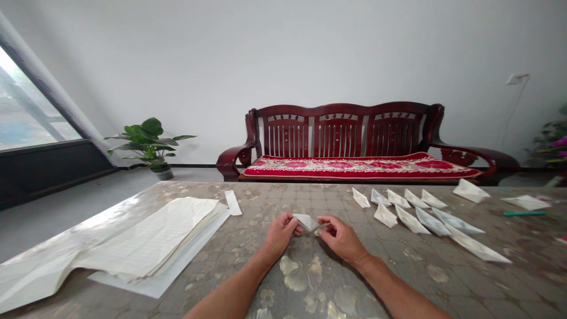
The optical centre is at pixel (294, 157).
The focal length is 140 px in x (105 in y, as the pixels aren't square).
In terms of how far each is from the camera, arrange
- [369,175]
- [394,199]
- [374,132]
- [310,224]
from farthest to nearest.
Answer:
[374,132]
[369,175]
[394,199]
[310,224]

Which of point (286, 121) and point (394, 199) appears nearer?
point (394, 199)

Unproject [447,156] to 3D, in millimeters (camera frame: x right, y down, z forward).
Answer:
(1249, -9, 1136)

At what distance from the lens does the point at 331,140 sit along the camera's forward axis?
1.372m

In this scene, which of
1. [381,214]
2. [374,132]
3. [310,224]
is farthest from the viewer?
[374,132]

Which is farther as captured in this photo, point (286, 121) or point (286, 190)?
point (286, 121)

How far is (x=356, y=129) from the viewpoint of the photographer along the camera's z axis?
1338 mm

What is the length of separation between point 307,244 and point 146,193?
749 mm

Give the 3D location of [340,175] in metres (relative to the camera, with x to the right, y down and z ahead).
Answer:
(0.308, 0.154, 0.932)

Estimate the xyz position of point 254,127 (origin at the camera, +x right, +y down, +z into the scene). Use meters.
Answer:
(-0.385, -0.386, 1.344)

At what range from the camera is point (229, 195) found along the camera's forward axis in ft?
1.866

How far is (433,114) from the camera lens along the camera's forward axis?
1.186 m

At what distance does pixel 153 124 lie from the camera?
1.397 meters

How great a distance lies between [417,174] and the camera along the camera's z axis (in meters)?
0.936

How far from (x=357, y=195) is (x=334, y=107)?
3.620ft

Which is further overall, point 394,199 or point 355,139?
point 355,139

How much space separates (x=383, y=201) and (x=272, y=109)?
1.308m

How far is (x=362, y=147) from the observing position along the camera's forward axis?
4.464ft

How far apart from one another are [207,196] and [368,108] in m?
1.483

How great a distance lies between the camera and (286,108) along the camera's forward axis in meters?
1.326

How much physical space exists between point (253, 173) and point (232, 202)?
1.579ft

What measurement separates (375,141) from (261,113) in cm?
116.1

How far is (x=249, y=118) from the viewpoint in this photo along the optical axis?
1311mm
